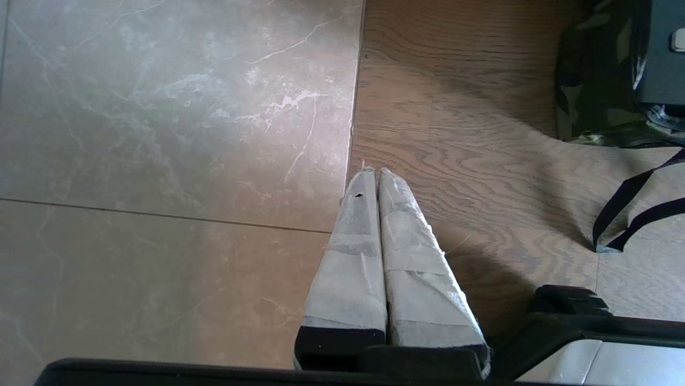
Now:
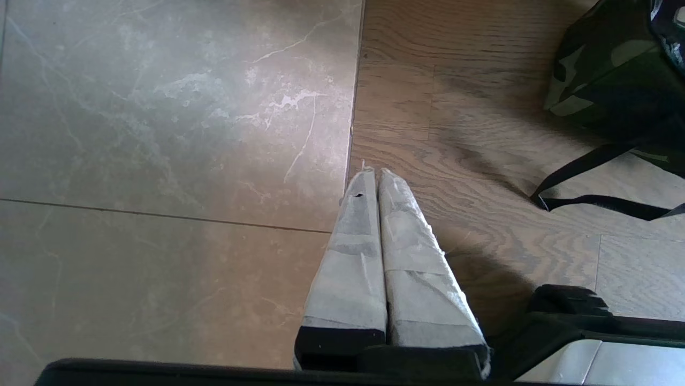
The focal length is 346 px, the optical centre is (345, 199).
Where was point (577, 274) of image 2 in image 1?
[577, 275]
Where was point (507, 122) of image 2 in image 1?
[507, 122]
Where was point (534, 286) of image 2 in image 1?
[534, 286]
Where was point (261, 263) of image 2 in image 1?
[262, 263]
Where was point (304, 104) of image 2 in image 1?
[304, 104]
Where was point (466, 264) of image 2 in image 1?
[467, 264]
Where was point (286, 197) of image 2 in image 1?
[287, 197]
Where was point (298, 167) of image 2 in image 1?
[298, 167]
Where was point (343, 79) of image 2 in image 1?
[344, 80]
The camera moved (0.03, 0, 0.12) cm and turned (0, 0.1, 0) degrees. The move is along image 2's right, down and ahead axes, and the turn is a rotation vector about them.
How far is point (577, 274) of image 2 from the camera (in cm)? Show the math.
In image 1: (577, 275)
Lens distortion: small
With the camera's turn undone = (577, 275) rotated by (0, -0.1, 0) degrees = (576, 275)
Shift in x = 576 − 577 = -1 px, too small to triangulate
Depth by eye ≈ 58.3 cm
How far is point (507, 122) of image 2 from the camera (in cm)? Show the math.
In image 1: (507, 122)
Lens distortion: small
With the camera's turn undone = (507, 122) rotated by (0, -0.1, 0) degrees = (506, 122)
Shift in x = 506 − 507 = -1 px, too small to triangulate
Depth by eye ≈ 58.1 cm
